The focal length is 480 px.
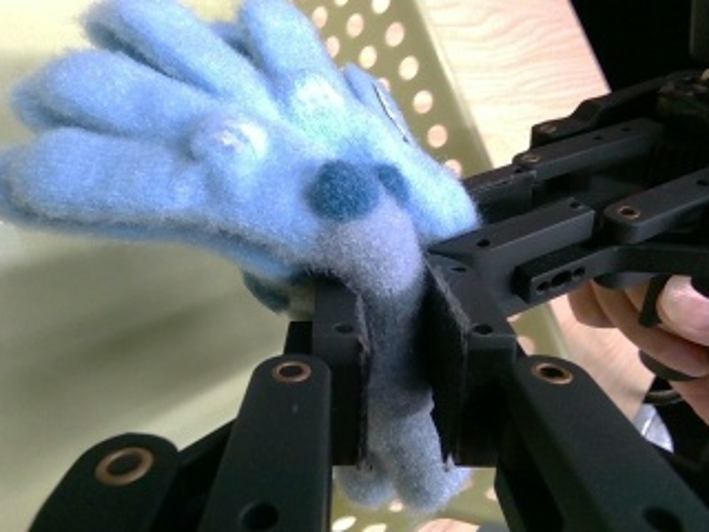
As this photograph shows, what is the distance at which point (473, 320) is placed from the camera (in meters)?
0.07

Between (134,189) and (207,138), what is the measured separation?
0.059 ft

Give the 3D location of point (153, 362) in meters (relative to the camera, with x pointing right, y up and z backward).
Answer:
(-0.070, -0.034, -0.166)

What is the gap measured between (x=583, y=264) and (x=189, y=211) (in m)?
0.09

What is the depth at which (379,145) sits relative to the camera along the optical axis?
102mm

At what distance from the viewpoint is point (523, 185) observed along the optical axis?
0.445 ft

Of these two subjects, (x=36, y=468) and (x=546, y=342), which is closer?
(x=36, y=468)

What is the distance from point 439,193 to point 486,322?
1.46 inches

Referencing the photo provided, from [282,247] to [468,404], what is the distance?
0.04 meters

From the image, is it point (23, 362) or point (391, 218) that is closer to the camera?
point (391, 218)

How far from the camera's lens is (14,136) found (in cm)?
15.5

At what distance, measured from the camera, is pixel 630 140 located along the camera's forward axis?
144 mm

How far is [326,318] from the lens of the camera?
80 mm

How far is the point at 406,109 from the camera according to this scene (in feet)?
0.65

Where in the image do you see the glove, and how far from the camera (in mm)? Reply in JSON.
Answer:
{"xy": [247, 167], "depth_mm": 97}

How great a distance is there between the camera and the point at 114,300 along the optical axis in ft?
0.53

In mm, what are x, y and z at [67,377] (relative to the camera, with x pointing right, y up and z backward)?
(-89, -35, -147)

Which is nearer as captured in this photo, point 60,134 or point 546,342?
point 60,134
